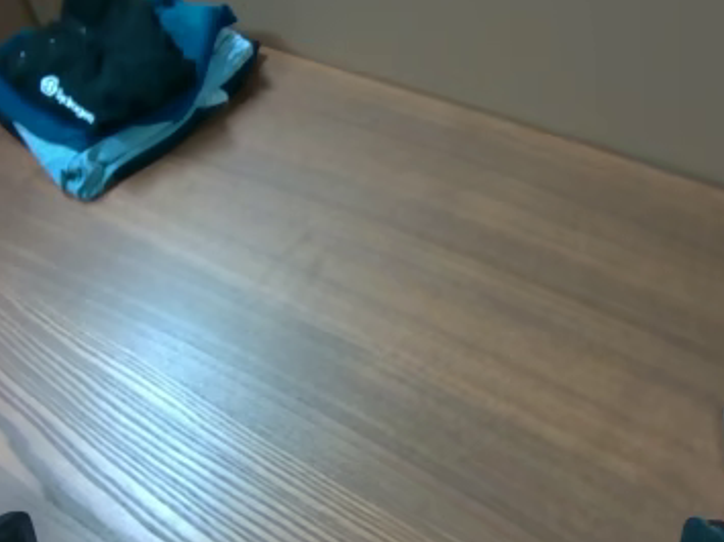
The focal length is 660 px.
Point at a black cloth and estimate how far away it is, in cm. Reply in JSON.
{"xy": [100, 66], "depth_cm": 78.0}
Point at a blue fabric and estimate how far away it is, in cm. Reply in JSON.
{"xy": [196, 23], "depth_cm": 83.5}
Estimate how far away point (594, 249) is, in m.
0.70
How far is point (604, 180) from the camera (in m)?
0.77
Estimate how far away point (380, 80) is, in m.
0.91
